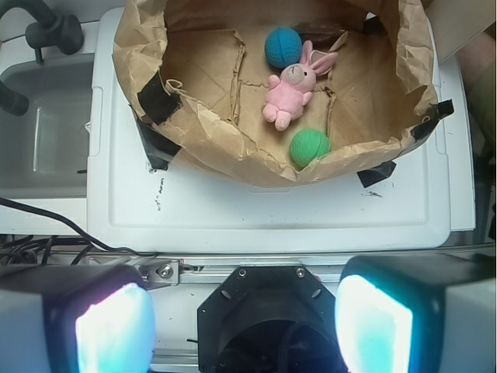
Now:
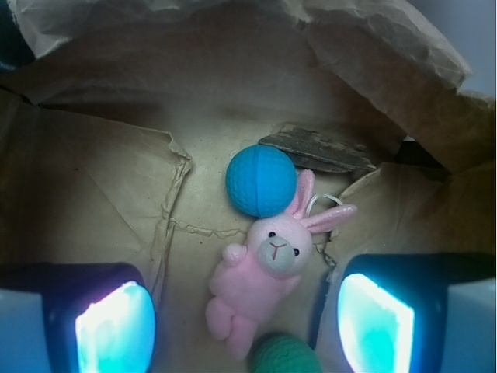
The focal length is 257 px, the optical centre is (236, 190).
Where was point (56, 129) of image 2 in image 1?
[175, 42]
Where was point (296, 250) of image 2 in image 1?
[305, 72]
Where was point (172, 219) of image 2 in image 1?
[239, 78]
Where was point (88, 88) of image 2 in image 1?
[191, 18]
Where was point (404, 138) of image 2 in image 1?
[366, 18]
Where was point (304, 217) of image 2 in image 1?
[309, 64]
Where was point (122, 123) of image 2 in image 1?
[208, 34]
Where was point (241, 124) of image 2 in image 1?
[269, 27]
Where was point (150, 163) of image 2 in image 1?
[224, 51]
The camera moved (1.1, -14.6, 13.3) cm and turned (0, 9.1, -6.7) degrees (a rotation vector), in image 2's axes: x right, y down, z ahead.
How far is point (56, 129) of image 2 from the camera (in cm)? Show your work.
Same point in image 1: (175, 42)
Lens distortion: too large to triangulate
Estimated depth ~ 14.6 cm
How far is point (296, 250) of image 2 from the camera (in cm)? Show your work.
Same point in image 1: (305, 72)
Lens distortion: small
With the camera's turn undone = (305, 72) rotated by (0, -9.1, 6.7) degrees = (275, 82)
Shift in y = 82 - 250 = -168 px
Pixels from centre = 82 - 190 = -108 px
Depth = (focal length * move down - pixels from centre * move ahead) / shift = (257 * (-14.6) - (-108) * 13.3) / (-168) = (-3752.2 - (-1436.4)) / (-168) = -2315.8 / (-168) = 13.8 cm
